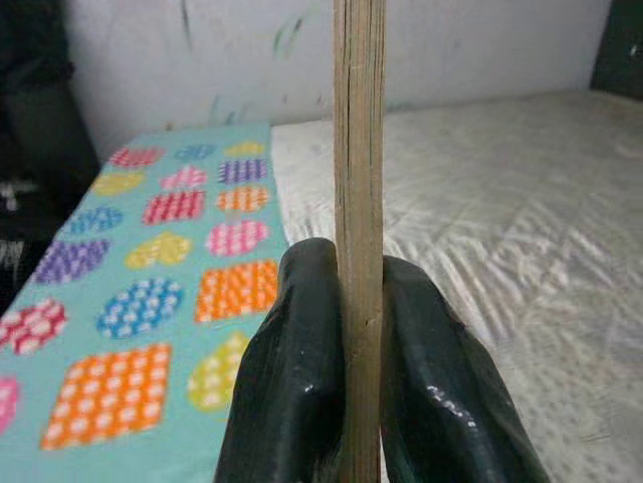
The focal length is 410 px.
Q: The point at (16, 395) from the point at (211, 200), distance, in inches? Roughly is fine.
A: roughly 21 in
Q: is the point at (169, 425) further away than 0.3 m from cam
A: yep
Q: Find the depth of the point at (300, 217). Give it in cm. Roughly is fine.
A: Around 85 cm.
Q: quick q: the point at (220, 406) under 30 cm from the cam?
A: nope
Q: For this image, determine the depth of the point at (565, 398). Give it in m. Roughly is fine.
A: Close to 0.46 m.
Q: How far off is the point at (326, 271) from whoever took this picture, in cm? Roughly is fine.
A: It's roughly 8 cm from the lens.
